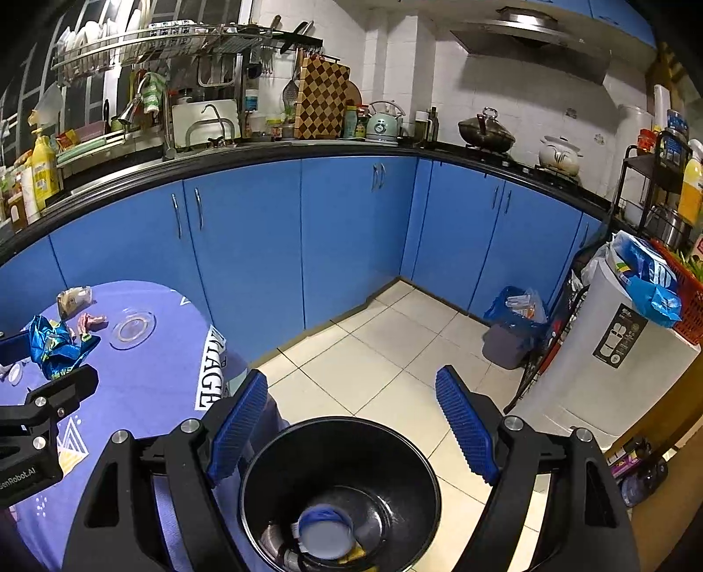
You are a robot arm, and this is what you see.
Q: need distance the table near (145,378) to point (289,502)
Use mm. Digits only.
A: 314
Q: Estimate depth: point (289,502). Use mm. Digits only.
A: 358
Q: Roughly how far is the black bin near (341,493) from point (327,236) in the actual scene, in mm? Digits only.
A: 823
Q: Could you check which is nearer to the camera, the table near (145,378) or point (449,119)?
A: table near (145,378)
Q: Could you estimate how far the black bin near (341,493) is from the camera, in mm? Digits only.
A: 392
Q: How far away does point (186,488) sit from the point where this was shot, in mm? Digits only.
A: 45
